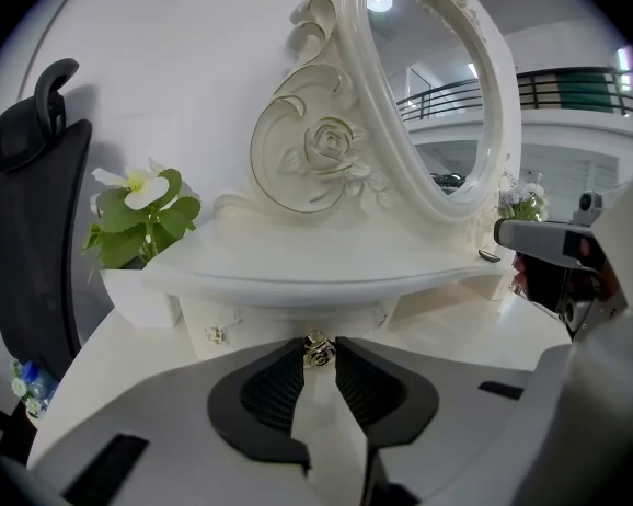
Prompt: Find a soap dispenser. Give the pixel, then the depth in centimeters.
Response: The camera can't see the soap dispenser from here.

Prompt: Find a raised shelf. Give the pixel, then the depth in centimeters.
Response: [296, 267], 8.7 centimeters

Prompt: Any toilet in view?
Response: no

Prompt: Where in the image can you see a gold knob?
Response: [319, 351]

